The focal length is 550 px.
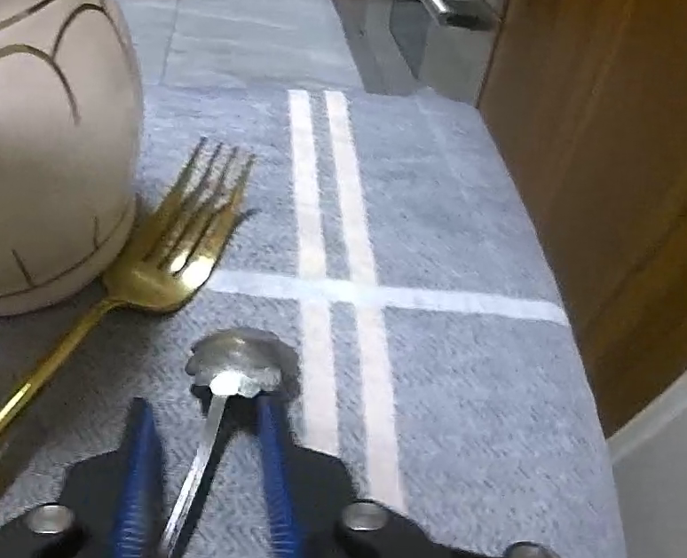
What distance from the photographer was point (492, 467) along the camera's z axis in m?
0.131

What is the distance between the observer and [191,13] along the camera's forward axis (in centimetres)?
131.1

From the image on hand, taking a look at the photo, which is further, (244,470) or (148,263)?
(148,263)

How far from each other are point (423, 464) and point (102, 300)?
3.62 inches

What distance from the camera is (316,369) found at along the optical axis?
14.0 centimetres

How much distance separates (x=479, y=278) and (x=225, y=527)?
0.105 metres

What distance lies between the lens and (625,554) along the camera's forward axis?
0.120m

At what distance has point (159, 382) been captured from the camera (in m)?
0.130

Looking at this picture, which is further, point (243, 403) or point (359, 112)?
point (359, 112)

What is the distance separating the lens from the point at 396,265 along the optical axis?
16.6 centimetres

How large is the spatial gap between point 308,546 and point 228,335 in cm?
7.2

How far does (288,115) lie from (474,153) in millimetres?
74

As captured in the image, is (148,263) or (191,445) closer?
(191,445)

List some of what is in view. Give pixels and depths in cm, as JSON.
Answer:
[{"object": "silver spoon", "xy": [237, 371], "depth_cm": 13.0}, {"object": "gold fork", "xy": [175, 247], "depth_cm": 15.6}]

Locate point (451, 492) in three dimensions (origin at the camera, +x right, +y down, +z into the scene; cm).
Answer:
(2.8, 5.1, 12.5)

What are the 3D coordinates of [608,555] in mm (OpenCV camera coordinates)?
(74, 70, 119)

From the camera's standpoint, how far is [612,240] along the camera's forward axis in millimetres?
370

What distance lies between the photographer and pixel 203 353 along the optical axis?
0.134 m
